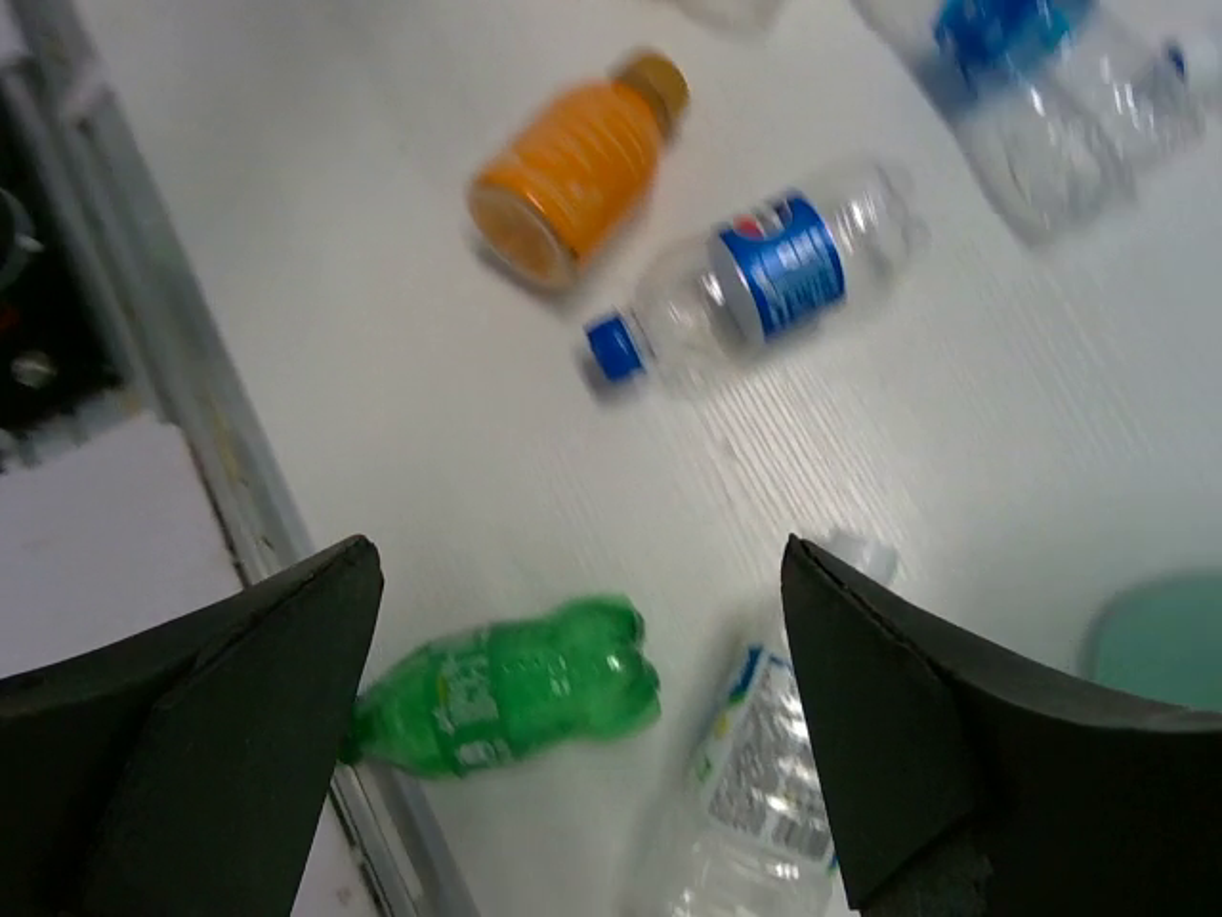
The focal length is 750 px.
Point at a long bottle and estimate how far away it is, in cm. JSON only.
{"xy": [821, 249], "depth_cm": 31.7}
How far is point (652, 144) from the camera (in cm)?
34.4
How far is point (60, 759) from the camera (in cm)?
6.4
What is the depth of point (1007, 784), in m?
0.064
